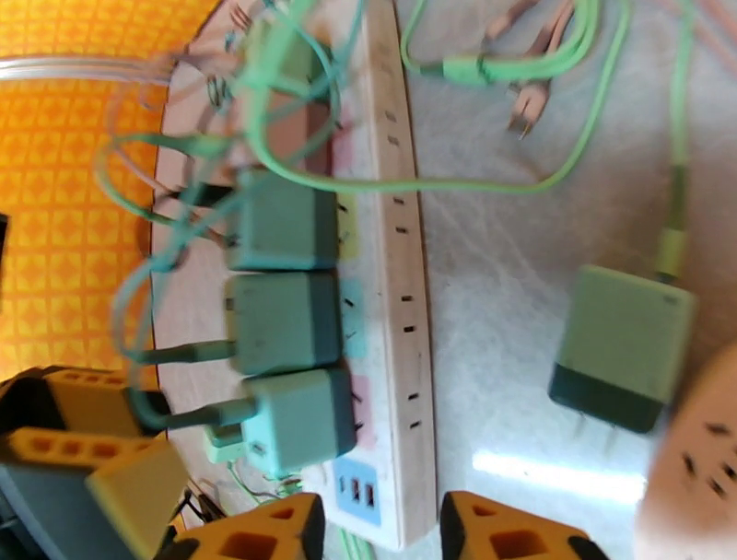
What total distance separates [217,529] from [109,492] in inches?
1.71

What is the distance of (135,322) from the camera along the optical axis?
572 millimetres

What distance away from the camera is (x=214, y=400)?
0.379 metres

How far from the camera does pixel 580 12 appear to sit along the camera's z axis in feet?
0.349

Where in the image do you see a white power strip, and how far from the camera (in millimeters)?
[404, 305], 166 millimeters

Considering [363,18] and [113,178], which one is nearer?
[363,18]

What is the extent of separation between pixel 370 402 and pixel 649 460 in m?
0.119

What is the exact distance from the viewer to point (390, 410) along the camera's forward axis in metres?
0.158

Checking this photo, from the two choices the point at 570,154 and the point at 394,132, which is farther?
the point at 394,132

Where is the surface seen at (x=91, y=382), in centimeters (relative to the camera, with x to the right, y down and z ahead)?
(-13.1, 3.7, 13.4)

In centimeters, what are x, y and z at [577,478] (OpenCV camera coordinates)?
(7.8, 7.0, 12.6)

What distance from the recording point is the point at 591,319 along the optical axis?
0.102 metres

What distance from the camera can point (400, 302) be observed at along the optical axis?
163 mm

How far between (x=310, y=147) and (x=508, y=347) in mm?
122

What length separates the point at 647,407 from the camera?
8.7 centimetres

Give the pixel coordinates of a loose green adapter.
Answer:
[623, 346]

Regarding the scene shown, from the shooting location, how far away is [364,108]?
6.33 inches

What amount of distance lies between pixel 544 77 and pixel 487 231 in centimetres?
7.0

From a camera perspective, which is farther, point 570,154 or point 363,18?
point 363,18
